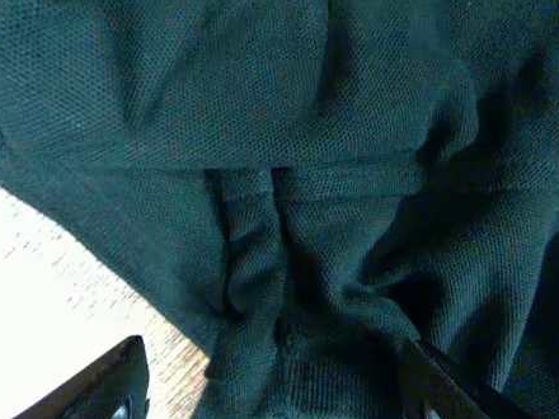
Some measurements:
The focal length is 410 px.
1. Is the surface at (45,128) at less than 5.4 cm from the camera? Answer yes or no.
No.
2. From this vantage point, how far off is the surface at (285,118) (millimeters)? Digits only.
95
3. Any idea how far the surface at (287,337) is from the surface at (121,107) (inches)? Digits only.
2.7
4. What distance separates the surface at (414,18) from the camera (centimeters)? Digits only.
9.8
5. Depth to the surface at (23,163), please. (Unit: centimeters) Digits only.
9.7
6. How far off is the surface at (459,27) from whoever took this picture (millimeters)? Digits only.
101
